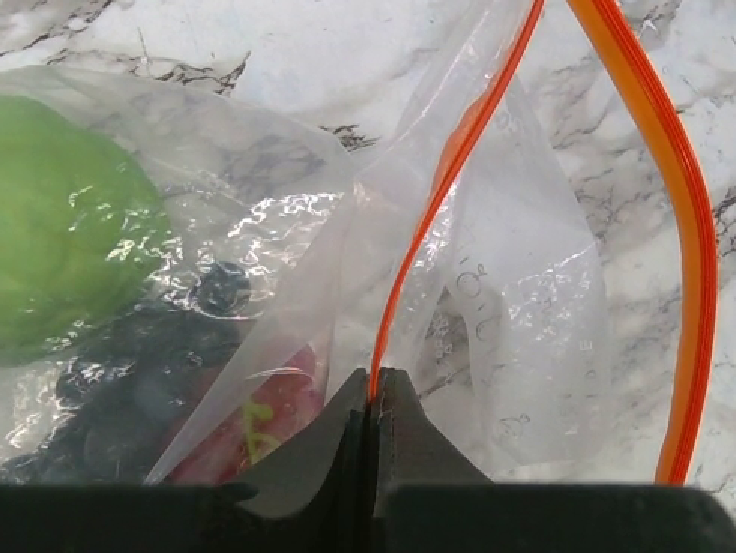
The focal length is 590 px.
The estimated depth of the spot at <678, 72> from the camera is 27.4 cm.
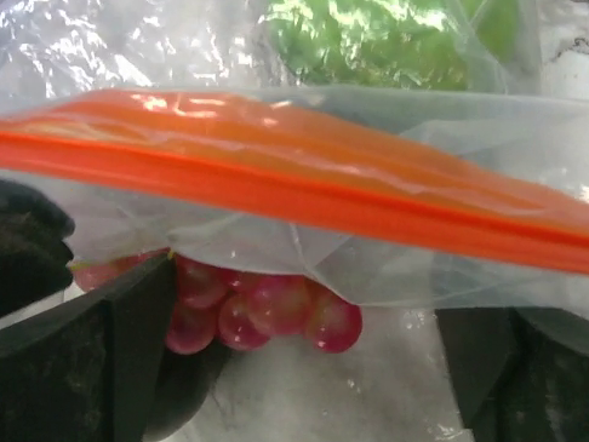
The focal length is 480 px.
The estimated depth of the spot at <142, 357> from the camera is 12.3 cm.
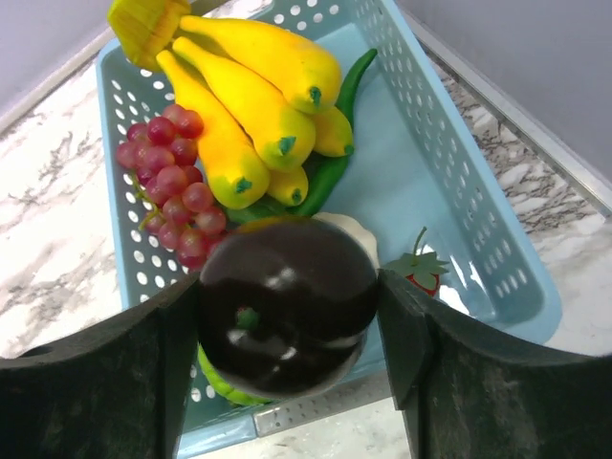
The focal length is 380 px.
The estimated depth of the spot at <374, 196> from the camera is 27.2 cm.
